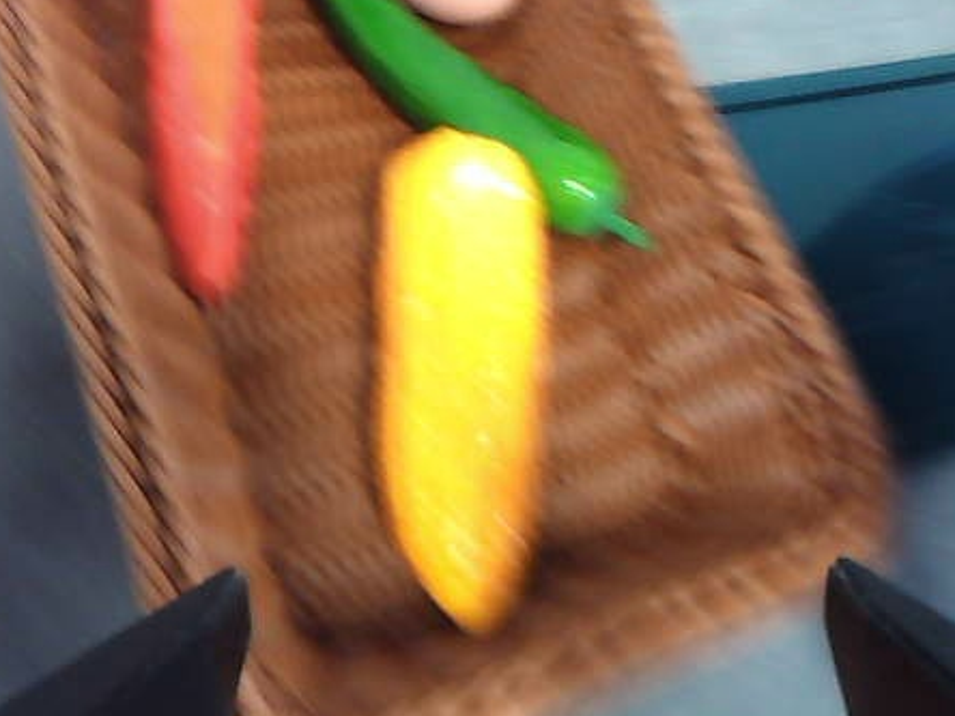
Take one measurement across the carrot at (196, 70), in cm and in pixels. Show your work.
Real span ≈ 3.1 cm
Edges: (147, 70), (259, 70)
Span in the image = 259 - 147 = 112 px
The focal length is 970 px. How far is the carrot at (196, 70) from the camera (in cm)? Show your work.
Depth = focal length · real span / span in the image = 970 · 3.1 / 112 = 26.8 cm
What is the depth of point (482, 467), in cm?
25.7
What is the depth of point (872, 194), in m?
0.402
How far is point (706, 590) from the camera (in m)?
0.251
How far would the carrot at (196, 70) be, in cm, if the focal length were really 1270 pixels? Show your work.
Depth = focal length · real span / span in the image = 1270 · 3.1 / 112 = 35.2 cm
